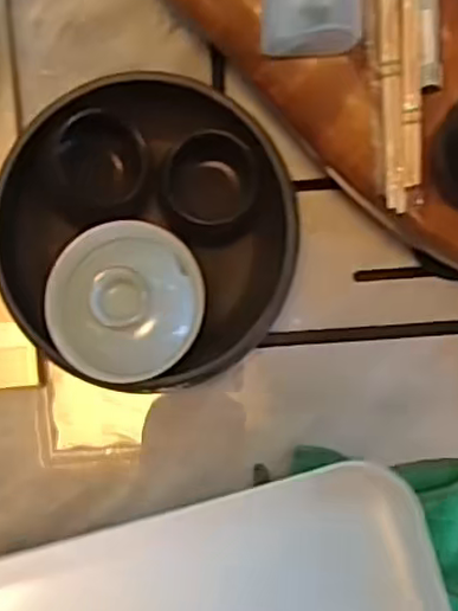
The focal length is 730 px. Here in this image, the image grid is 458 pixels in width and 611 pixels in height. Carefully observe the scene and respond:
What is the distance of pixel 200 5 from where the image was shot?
480 mm

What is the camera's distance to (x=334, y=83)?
0.47 metres

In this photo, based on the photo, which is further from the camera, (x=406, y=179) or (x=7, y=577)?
(x=406, y=179)

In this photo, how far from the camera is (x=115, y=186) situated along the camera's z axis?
0.50 m

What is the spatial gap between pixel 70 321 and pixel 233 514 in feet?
0.52

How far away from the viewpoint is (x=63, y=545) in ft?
1.38

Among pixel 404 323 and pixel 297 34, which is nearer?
pixel 297 34

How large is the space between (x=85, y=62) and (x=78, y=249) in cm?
16.1

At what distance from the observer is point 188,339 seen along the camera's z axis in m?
0.44

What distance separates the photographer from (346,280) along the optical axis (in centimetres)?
54.1

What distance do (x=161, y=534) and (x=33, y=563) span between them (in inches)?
3.20

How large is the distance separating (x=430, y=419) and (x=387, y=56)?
23.3cm

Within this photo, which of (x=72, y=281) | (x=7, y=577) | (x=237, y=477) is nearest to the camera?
(x=7, y=577)

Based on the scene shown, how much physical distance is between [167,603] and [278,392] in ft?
0.56

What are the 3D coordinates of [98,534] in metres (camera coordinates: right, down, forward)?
(-0.080, 0.140, 0.430)

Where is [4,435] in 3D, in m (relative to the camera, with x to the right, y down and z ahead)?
(-0.163, 0.093, 0.511)

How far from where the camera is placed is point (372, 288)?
21.29 inches

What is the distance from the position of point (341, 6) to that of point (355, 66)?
34 millimetres

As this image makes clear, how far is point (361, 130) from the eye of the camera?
470mm

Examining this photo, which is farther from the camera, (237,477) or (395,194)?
(237,477)

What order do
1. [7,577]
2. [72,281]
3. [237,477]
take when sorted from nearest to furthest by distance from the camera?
[7,577] < [72,281] < [237,477]

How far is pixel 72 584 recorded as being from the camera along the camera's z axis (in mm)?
424

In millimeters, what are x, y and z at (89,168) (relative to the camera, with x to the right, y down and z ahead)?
(-92, -85, 494)
